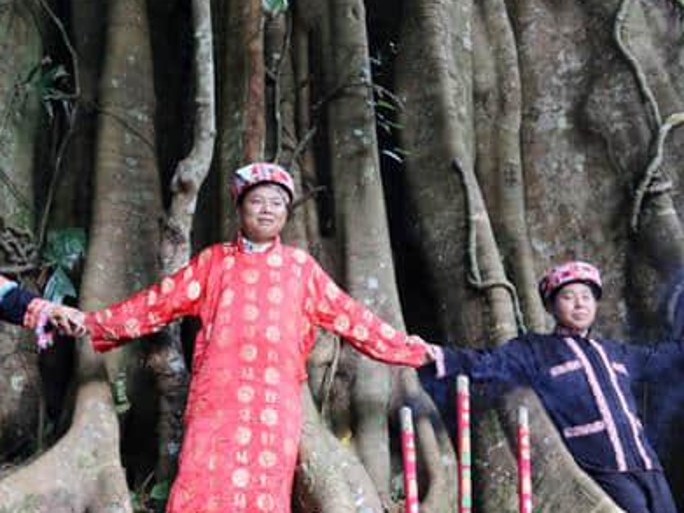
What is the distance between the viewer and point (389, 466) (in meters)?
4.39

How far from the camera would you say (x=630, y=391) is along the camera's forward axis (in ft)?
15.0

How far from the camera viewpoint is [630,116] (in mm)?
5566

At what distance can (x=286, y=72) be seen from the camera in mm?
5385

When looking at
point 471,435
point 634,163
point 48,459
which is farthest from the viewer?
point 634,163

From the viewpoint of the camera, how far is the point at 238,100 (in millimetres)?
4940

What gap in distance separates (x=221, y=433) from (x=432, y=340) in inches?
64.3

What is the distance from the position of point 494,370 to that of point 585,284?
1.83 feet

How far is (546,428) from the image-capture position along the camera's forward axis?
176 inches

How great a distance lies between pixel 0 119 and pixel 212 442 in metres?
2.15

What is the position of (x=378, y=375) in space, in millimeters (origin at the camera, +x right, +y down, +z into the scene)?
(152, 493, 4499)

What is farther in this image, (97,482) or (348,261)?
(348,261)

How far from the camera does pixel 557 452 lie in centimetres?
438

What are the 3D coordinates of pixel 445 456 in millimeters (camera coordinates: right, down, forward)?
(422, 818, 4463)

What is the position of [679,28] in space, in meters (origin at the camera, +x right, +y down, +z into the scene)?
(1.92, -1.30, 6.25)

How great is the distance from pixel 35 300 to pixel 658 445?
9.30 feet

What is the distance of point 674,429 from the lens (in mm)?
4881

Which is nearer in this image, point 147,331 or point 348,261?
point 147,331

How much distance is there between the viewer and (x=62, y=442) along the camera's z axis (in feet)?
13.0

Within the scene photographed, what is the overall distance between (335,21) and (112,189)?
1396mm

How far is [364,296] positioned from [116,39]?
6.05 ft

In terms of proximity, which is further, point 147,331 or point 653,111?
point 653,111

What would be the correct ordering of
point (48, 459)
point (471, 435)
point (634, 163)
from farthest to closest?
point (634, 163)
point (471, 435)
point (48, 459)
